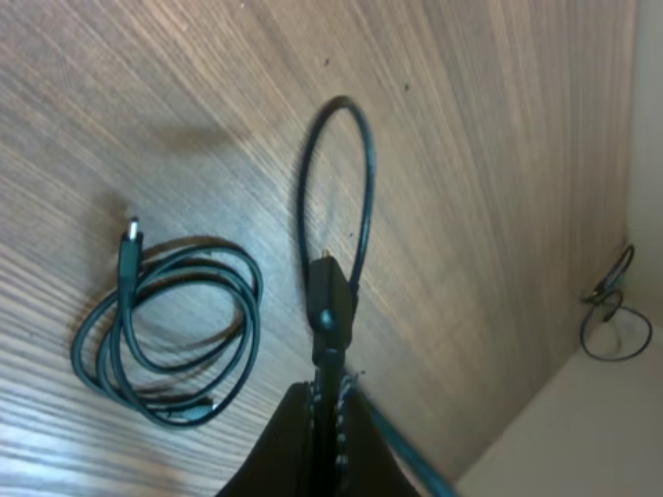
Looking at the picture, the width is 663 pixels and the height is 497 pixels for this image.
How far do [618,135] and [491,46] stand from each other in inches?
11.84

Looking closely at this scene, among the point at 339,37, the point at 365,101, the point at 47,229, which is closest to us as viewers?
the point at 47,229

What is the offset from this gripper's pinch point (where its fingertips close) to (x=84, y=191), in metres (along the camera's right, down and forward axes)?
(-0.126, -0.064, 0.136)

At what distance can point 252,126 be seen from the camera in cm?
26.7

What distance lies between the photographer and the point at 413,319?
48.0cm

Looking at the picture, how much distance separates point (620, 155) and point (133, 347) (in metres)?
0.610

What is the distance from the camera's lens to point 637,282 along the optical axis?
80.9 centimetres

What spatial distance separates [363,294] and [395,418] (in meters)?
0.245

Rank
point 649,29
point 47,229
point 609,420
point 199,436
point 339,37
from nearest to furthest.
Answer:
point 47,229 < point 339,37 < point 199,436 < point 649,29 < point 609,420

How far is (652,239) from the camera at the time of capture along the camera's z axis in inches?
27.28

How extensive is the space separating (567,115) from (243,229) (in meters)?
0.362

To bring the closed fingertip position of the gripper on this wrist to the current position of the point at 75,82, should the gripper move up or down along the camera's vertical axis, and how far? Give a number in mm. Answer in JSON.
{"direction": "up", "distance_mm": 111}

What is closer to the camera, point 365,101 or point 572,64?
point 365,101

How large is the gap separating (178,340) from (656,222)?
68.6 centimetres

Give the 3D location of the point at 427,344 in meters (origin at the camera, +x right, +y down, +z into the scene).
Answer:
(0.112, 0.112, 0.524)

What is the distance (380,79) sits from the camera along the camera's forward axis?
0.305 metres

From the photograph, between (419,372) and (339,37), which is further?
(419,372)

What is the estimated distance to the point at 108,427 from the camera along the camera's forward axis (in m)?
0.315

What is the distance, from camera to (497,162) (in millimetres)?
429

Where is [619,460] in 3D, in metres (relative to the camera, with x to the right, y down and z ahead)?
(0.504, 0.371, 0.779)

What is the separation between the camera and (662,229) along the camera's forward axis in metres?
0.662

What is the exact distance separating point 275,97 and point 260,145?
3.0cm

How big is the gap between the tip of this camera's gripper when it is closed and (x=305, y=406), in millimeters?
16

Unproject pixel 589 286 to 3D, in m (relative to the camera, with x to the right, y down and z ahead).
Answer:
(0.430, 0.063, 0.747)

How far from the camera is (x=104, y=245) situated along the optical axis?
25.0 centimetres

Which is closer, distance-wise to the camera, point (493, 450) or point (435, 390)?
point (435, 390)

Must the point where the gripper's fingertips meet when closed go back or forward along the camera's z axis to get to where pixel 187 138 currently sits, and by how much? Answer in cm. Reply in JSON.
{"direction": "forward", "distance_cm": 15.4}
